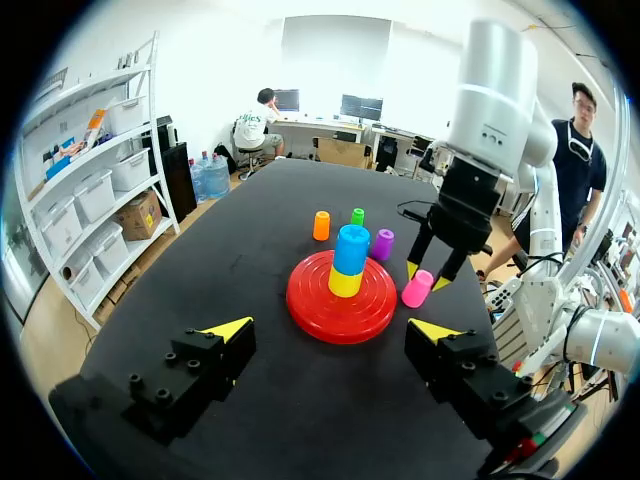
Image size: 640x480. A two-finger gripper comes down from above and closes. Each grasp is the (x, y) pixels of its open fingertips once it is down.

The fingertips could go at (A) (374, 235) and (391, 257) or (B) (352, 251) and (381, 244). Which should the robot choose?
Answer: A

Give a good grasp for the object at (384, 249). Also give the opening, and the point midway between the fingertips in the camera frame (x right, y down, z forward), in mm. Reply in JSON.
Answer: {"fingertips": [[369, 242], [395, 251]], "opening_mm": 54, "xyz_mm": [103, 4, 400]}

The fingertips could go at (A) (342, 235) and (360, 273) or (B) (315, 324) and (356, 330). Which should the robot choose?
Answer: A

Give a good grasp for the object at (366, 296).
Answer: [[320, 247], [380, 261]]

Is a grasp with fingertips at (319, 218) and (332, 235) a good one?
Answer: Yes

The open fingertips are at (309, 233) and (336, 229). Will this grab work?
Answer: Yes

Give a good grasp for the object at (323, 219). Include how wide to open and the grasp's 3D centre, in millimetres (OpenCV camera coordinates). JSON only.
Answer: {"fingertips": [[309, 226], [333, 229]], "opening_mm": 50, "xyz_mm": [-18, -34, 433]}

